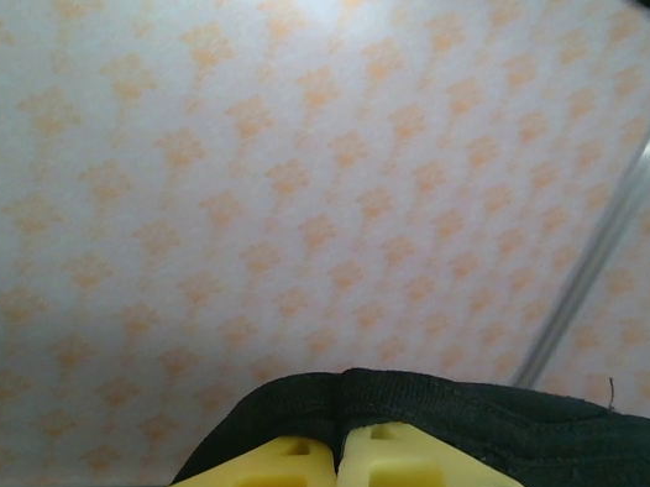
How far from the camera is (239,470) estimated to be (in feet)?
0.230

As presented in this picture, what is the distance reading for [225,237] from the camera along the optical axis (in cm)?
66.1

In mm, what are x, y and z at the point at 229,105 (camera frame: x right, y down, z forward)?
(-116, -167, 594)

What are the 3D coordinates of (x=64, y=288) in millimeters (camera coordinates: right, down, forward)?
(-329, 57, 615)

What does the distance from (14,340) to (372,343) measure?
527 mm

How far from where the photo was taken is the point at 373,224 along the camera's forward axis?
0.735 m

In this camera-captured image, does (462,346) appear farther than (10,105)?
Yes

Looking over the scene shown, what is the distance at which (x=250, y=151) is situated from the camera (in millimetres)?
626

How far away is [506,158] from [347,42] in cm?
32.5

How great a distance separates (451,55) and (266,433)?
67.7cm

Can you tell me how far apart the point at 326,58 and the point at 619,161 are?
583 mm

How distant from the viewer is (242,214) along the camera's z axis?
65.6 centimetres

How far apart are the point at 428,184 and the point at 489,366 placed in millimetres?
443

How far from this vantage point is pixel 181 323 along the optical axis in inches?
27.17

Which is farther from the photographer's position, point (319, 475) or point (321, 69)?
point (321, 69)

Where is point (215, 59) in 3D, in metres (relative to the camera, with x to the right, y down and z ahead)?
(-0.126, -0.212, 0.568)

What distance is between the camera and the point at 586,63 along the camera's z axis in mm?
747

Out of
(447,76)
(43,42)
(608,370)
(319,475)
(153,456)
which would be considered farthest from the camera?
(608,370)

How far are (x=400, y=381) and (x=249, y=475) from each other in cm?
3.0

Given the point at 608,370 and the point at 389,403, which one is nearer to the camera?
the point at 389,403

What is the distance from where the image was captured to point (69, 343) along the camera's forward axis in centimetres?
64.5

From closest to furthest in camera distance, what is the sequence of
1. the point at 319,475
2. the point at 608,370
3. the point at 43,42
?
the point at 319,475 < the point at 43,42 < the point at 608,370

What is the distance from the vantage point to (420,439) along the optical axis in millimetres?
75
